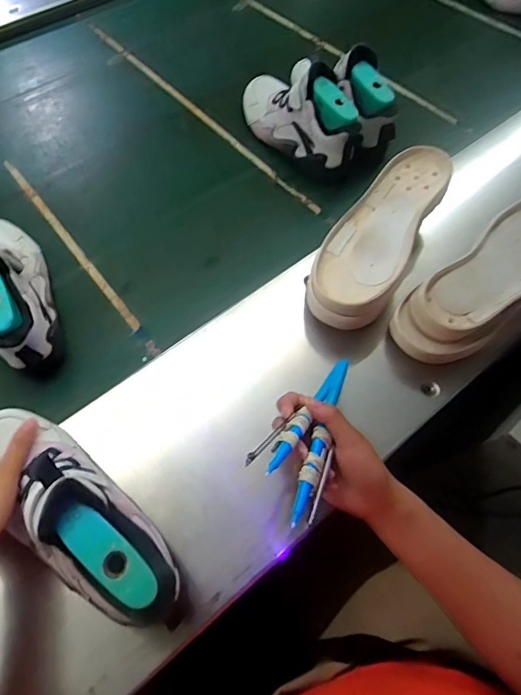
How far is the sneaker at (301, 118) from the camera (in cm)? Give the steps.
Edges: (306, 58), (306, 174)
True size across the line of sight ≈ 17.7 cm
Size in the image = 174 - 58 = 116 px
Focal length ≈ 470 px
Depth = focal length · true size / size in the image = 470 · 17.7 / 116 = 71.7 cm
